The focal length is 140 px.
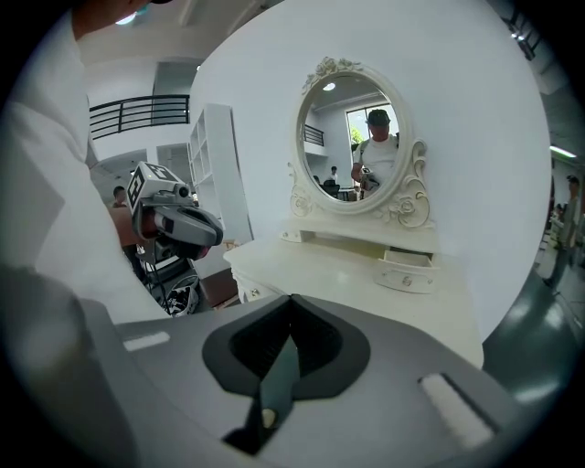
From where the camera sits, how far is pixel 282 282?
43.9cm

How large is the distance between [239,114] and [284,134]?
25.00 inches

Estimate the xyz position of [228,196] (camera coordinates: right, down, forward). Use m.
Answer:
(-0.566, -0.305, 1.135)

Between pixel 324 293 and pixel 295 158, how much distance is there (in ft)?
2.094

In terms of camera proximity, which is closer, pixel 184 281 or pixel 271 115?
pixel 271 115

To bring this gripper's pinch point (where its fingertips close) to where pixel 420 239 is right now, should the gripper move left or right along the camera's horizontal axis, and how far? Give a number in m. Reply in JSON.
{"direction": "right", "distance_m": 0.444}

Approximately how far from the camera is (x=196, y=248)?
0.196m

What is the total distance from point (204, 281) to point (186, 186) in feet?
3.738

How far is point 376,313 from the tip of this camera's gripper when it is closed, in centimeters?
29.7

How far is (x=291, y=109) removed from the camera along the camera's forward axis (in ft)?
2.045

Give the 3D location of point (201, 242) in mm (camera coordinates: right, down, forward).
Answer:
(-117, 14, 158)

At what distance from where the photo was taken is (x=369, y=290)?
0.345 meters

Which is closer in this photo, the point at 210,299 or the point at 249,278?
the point at 249,278

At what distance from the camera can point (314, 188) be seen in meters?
0.676

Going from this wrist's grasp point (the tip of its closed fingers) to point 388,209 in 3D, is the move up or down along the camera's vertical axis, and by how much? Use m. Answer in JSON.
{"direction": "up", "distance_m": 0.138}

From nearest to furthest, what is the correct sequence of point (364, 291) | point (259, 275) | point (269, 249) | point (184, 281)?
point (364, 291), point (259, 275), point (269, 249), point (184, 281)

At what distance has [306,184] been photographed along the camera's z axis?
0.688 m

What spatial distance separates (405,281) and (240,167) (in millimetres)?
1347

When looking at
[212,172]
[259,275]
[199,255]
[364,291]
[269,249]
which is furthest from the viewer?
[212,172]

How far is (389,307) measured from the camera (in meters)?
0.273

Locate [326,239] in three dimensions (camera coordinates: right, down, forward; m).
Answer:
(0.177, 0.039, 0.712)

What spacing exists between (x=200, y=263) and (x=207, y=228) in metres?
1.163

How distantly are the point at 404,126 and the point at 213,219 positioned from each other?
2.023 feet

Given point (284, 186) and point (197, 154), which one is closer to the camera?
point (284, 186)

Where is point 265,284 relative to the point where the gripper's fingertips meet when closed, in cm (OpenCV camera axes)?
(-8.8, 13.0, 34.6)

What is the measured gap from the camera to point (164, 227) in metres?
0.147

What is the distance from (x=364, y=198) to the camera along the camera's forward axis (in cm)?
53.0
